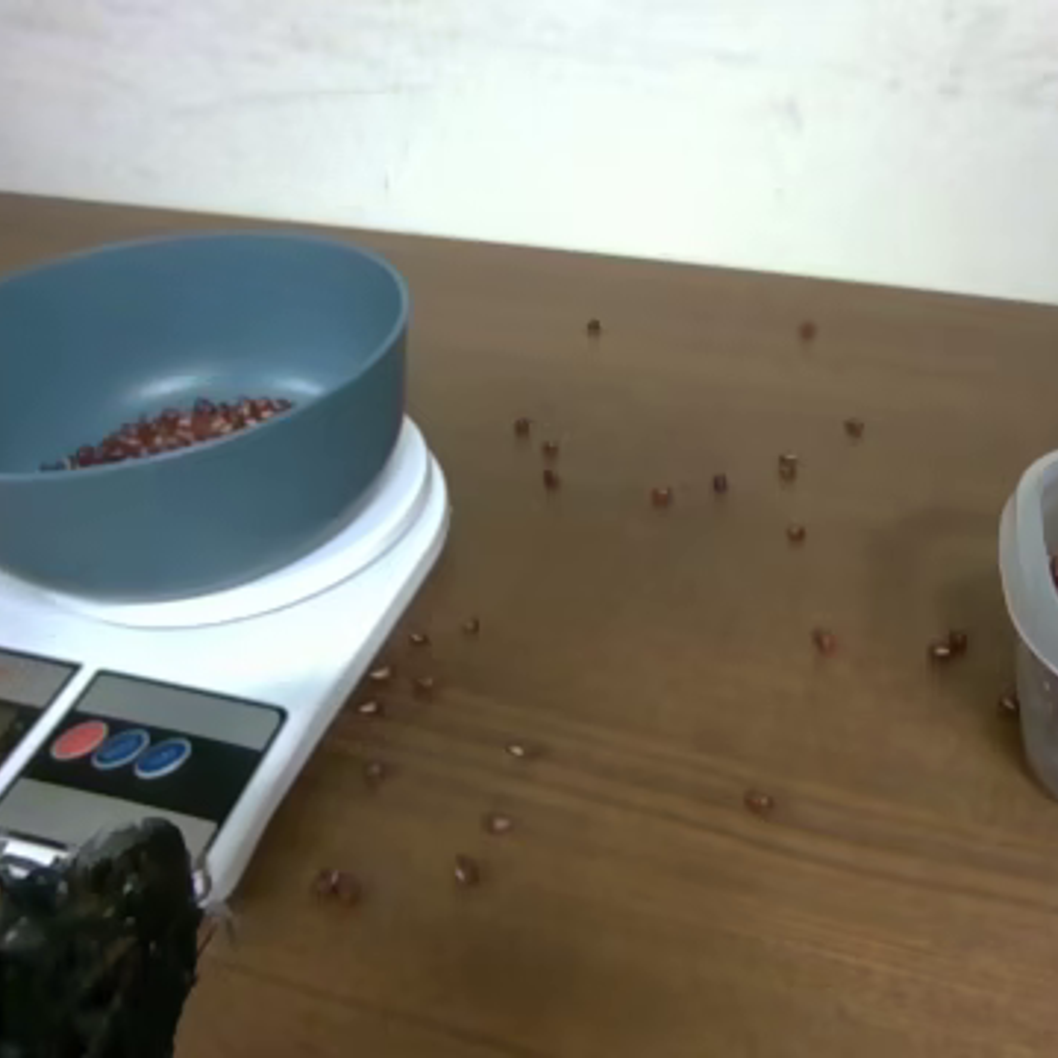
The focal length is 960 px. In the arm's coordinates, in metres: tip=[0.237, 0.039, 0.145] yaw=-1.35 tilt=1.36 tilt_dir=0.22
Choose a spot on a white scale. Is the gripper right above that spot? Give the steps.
White scale: at (42, 718)
Going straight down, the gripper lands: below the picture
Error right in the picture ≈ -0.187 m
Error up in the picture ≈ 0.139 m
Picture right, in the arm's axes = (cos(yaw), sin(yaw)) = (cos(-1.35), sin(-1.35)) = (0.219, -0.976)
Picture up, in the arm's axes = (-sin(yaw), cos(yaw)) = (0.976, 0.219)
Move = error right × picture right + error up × picture up = -0.187 × (0.219, -0.976) + 0.139 × (0.976, 0.219) = (0.095, 0.213) m
Goal = tip + move = (0.237, 0.039) + (0.095, 0.213) = (0.332, 0.252) m
Length of the move = √(0.095² + 0.213²) = 0.233 m
Lined up (within 0.02 m)? 0.233 ≥ 0.02, so no
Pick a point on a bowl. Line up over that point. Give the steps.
Bowl: at (154, 324)
Going straight down, the gripper lands: below the picture
Error right in the picture ≈ -0.202 m
Error up in the picture ≈ 0.294 m
Picture right, in the arm's axes = (cos(yaw), sin(yaw)) = (cos(-1.35), sin(-1.35)) = (0.219, -0.976)
Picture up, in the arm's axes = (-sin(yaw), cos(yaw)) = (0.976, 0.219)
Move = error right × picture right + error up × picture up = -0.202 × (0.219, -0.976) + 0.294 × (0.976, 0.219) = (0.243, 0.262) m
Goal = tip + move = (0.237, 0.039) + (0.243, 0.262) = (0.480, 0.301) m
Length of the move = √(0.243² + 0.262²) = 0.357 m
Lined up already (within 0.02 m)? 0.357 ≥ 0.02, so no
